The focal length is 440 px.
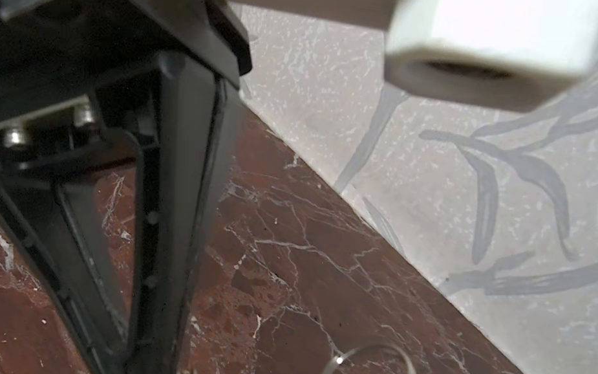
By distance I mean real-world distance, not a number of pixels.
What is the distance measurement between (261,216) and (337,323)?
0.506 ft

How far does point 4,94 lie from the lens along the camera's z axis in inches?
3.49

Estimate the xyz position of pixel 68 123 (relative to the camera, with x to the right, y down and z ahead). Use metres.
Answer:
(-0.055, -0.014, 0.095)

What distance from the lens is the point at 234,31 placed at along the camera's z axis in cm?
13.8

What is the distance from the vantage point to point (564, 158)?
56.1 centimetres

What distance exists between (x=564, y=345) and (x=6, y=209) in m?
0.62

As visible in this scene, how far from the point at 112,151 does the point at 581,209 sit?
571 millimetres

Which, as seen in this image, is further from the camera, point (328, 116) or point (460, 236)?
point (328, 116)

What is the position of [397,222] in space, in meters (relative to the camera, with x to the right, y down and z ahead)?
(0.133, 0.050, 0.682)

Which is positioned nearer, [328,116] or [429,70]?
[429,70]

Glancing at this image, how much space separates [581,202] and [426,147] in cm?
17.5

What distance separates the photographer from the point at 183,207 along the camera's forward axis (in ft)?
0.31

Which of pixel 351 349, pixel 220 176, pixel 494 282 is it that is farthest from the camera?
pixel 494 282

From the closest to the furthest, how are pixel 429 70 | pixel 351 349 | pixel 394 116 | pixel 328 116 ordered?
pixel 429 70, pixel 351 349, pixel 394 116, pixel 328 116

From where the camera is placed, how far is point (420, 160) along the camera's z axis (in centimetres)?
65.5

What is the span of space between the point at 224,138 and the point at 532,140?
541 millimetres

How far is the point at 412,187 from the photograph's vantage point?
26.20 inches

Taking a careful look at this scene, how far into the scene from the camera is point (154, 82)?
3.34 inches

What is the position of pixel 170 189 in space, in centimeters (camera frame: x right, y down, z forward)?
(-2.8, 0.0, 9.0)

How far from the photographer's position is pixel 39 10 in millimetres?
61

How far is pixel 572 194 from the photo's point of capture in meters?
0.56

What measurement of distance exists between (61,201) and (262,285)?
359 mm

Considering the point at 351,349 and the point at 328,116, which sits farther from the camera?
the point at 328,116
